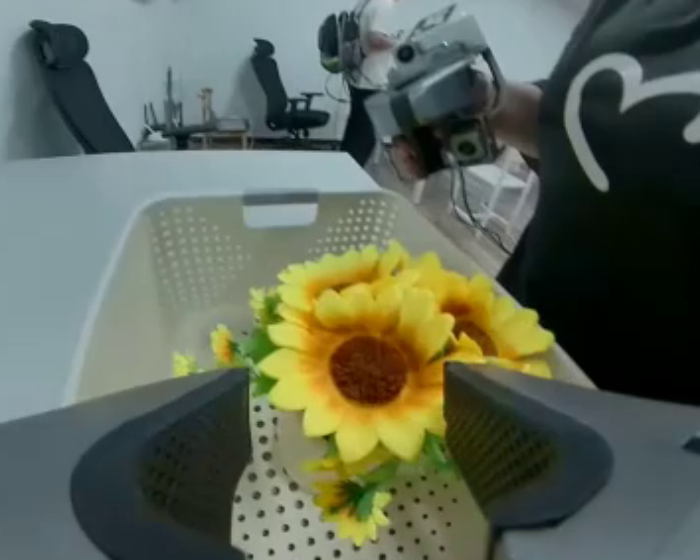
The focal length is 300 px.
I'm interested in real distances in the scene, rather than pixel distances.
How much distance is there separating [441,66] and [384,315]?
0.774ft

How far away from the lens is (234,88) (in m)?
2.386

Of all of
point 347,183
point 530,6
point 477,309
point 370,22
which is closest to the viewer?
point 477,309

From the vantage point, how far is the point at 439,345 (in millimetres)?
131

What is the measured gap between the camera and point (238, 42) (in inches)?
83.10

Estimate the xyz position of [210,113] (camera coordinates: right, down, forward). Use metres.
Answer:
(-1.059, -1.218, 1.885)

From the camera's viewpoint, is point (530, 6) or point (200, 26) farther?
point (530, 6)

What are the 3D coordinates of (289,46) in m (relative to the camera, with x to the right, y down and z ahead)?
(-0.593, -2.219, 2.289)

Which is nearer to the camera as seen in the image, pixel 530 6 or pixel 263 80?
pixel 263 80

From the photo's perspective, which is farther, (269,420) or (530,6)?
(530,6)

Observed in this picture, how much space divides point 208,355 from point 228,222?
13.2cm

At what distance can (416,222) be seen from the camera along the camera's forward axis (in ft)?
0.934

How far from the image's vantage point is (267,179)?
59.8 centimetres

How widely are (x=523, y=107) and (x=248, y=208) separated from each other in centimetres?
34.2

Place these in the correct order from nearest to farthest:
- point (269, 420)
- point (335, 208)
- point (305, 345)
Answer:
1. point (305, 345)
2. point (269, 420)
3. point (335, 208)

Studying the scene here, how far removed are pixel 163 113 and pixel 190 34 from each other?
83.4cm

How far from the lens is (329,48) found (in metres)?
1.634

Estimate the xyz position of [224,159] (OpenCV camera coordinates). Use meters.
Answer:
(-0.311, -0.290, 0.656)

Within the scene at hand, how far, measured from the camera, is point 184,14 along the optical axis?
1.774 m

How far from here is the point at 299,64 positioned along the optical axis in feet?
8.002

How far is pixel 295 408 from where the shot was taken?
12.1 centimetres

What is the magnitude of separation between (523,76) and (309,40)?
315.7 cm

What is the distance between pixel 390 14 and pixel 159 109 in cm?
188.4
